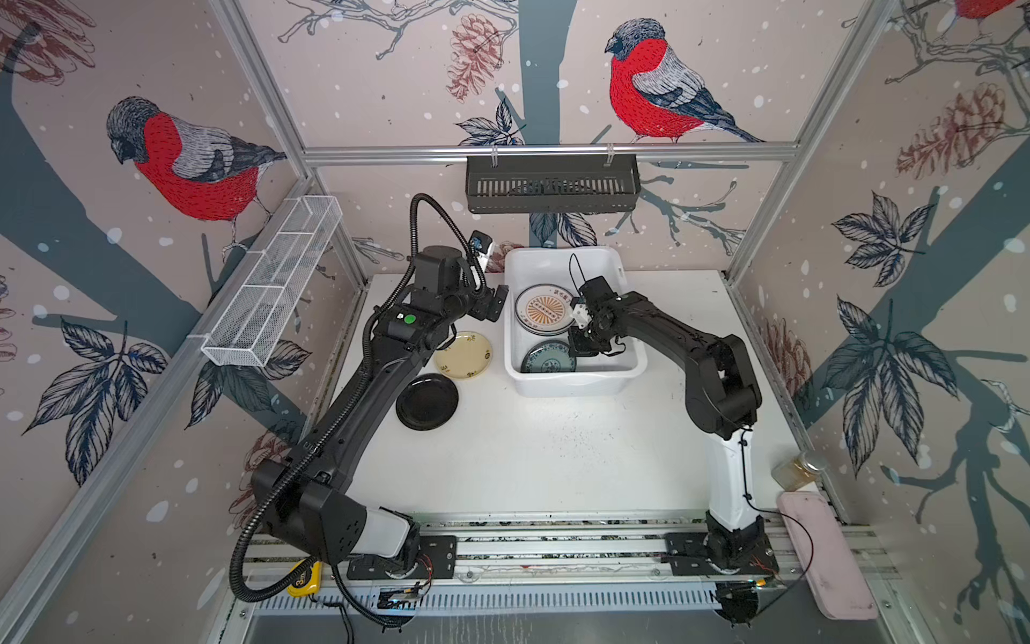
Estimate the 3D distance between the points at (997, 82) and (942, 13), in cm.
17.6
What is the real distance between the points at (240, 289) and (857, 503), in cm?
130.6
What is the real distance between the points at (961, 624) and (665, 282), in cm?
88.8
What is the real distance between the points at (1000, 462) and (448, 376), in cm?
98.1
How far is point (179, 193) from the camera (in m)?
0.65
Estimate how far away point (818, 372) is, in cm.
90.0
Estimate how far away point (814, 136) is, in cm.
89.5
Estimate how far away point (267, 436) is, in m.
0.84
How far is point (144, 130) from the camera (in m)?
0.59
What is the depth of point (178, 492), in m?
0.64
